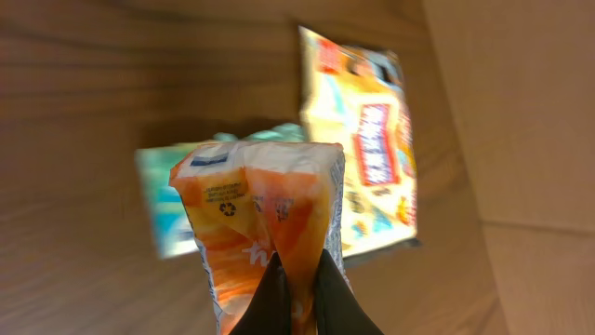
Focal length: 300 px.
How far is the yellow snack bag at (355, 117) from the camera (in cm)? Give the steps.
Physical span ≈ 18.8 cm
Endpoints: (340, 45), (382, 247)
Apparent span = √((382 - 340)² + (247 - 45)²) = 206 px
Depth = focal length · physical span / apparent span = 300 · 18.8 / 206 = 27.4 cm
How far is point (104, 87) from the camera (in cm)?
21.3
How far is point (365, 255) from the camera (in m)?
0.323
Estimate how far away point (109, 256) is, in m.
0.206
